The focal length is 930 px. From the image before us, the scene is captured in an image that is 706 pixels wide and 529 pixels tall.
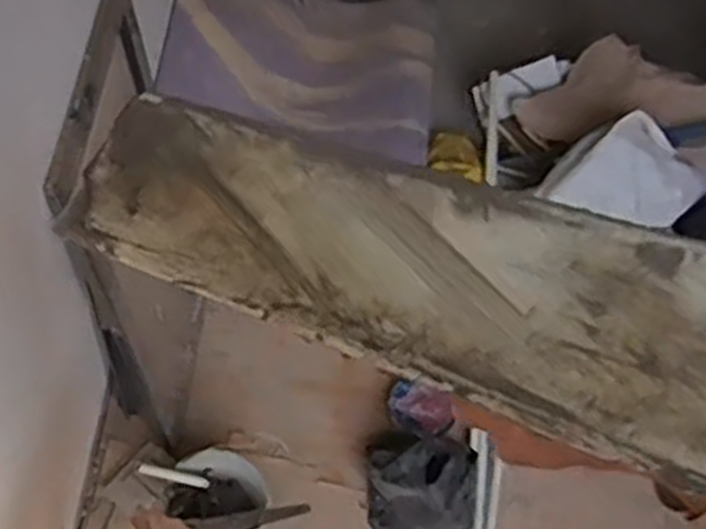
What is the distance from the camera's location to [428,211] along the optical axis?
1.278 ft

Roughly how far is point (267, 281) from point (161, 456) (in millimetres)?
2232

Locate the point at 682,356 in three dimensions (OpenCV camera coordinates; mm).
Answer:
(116, 34, 371)

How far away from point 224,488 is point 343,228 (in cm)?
216.5

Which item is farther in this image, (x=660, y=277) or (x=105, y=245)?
(x=660, y=277)

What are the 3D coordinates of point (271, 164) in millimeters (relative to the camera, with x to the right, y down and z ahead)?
(-34, -41, 385)

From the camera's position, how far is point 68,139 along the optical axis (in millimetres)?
1696

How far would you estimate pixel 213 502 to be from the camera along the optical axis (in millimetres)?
2319

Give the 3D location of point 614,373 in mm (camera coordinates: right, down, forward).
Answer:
(91, 40, 359)

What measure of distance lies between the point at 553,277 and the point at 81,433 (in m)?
2.239

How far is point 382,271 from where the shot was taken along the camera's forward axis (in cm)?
36.7

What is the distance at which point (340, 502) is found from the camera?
2.510 m

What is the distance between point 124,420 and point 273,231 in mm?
2221

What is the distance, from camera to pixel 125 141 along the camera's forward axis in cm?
37.5

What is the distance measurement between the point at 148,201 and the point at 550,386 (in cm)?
16.4

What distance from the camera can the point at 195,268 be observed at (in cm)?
35.0

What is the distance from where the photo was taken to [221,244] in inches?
14.14

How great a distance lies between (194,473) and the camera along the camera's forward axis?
2427 mm

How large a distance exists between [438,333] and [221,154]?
0.114m
